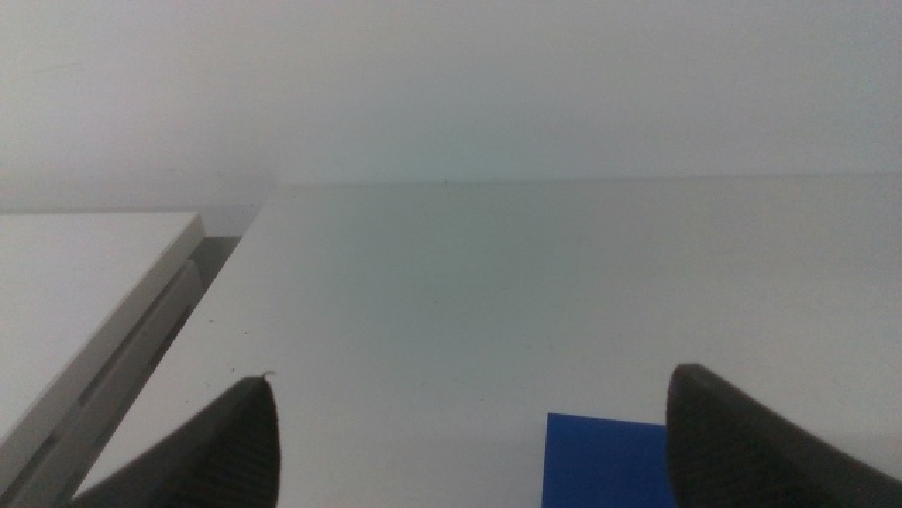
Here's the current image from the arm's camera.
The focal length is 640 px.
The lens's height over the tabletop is ten inches.
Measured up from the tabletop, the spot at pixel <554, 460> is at two inches.
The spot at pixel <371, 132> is two inches above the tabletop.
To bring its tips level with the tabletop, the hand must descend seven inches.
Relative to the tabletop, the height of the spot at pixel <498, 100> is three inches.
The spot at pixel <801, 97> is three inches above the tabletop.
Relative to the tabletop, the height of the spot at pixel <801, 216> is zero inches.
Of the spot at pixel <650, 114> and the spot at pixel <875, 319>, the spot at pixel <650, 114> is higher.
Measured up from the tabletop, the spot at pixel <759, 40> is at five inches.
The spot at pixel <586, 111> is three inches above the tabletop.
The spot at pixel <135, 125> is three inches above the tabletop.
